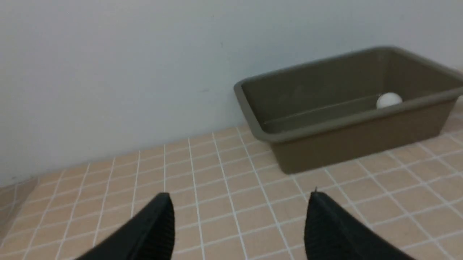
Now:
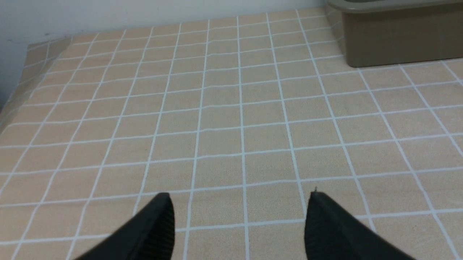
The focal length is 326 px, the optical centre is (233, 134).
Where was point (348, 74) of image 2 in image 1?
[284, 181]
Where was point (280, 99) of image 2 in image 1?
[232, 212]
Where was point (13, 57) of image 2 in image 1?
out of view
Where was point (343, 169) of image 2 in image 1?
out of view
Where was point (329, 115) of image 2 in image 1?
[274, 222]
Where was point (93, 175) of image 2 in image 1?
out of view
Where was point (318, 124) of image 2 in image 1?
[266, 232]
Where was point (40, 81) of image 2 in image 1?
[10, 227]
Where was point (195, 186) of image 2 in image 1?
out of view
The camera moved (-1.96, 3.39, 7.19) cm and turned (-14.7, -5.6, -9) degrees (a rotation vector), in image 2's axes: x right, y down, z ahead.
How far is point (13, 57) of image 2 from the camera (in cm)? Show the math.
Same point in image 1: out of view, so can't triangulate
Depth by eye ≈ 60.8 cm
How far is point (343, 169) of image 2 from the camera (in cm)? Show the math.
Same point in image 1: out of view, so can't triangulate
Depth by eye ≈ 28.8 cm
